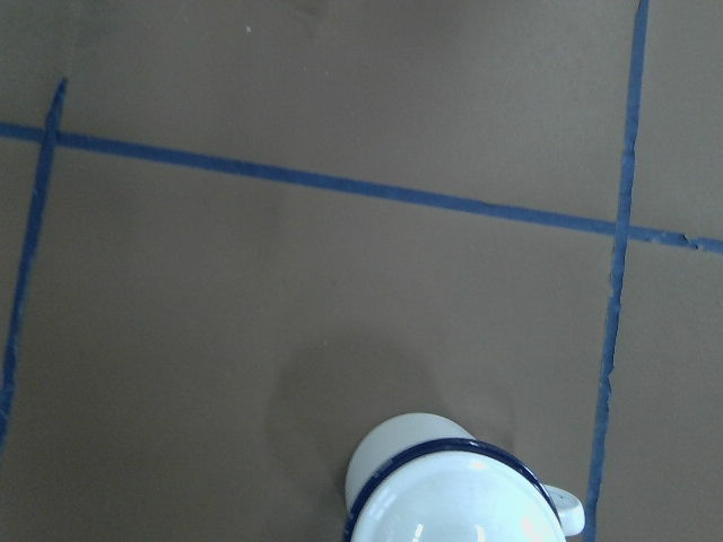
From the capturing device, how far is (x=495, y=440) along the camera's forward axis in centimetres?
33.6

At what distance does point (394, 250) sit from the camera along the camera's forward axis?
335 millimetres

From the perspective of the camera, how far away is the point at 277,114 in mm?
334

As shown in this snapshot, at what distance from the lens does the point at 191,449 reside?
0.326m

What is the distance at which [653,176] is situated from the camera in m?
0.346

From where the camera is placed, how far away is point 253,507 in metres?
0.327

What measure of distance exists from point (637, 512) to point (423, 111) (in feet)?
0.972

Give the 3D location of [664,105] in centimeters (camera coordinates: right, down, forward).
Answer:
(20.2, -11.2, 34.7)

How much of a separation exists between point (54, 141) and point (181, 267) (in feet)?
0.364

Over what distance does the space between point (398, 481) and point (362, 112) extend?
8.76 inches

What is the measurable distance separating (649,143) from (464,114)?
0.124 m

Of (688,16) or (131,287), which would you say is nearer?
(131,287)

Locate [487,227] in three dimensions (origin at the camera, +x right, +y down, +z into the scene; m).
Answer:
(0.081, -0.030, 0.339)

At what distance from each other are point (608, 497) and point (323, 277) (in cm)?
23.4

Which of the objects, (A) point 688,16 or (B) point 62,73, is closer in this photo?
(B) point 62,73

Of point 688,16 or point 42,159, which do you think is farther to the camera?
point 688,16

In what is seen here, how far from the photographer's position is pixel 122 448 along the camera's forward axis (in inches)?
12.75

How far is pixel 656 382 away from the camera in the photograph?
0.343 metres

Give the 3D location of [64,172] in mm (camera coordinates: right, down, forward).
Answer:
(-185, -63, 326)

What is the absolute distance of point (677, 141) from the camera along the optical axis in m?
0.347

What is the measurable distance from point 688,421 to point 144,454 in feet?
1.151
